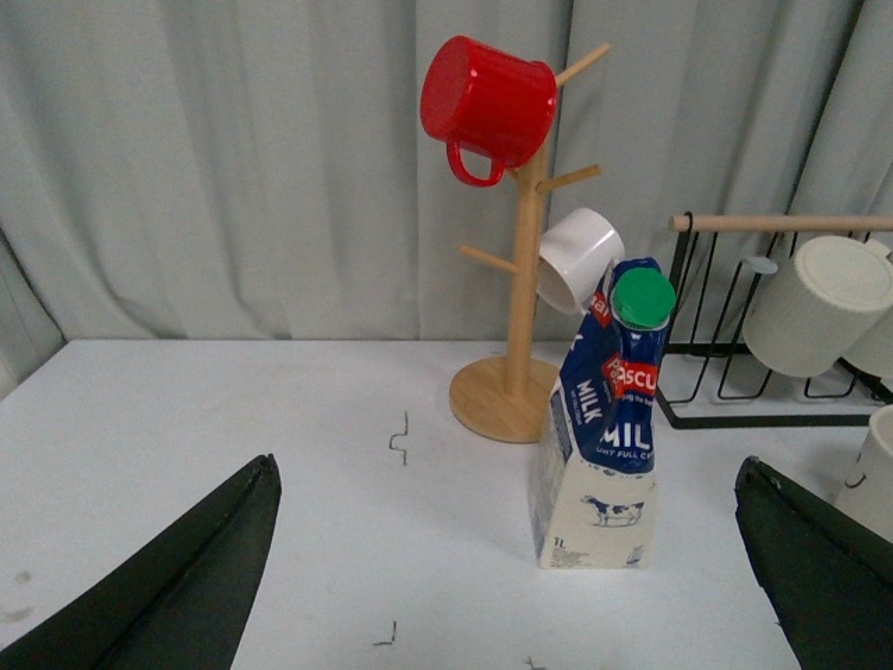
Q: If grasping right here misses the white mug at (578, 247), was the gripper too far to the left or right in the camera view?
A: left
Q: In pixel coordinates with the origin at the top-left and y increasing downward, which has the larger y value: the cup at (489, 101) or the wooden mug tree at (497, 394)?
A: the wooden mug tree
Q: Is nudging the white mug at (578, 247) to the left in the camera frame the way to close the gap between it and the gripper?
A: yes
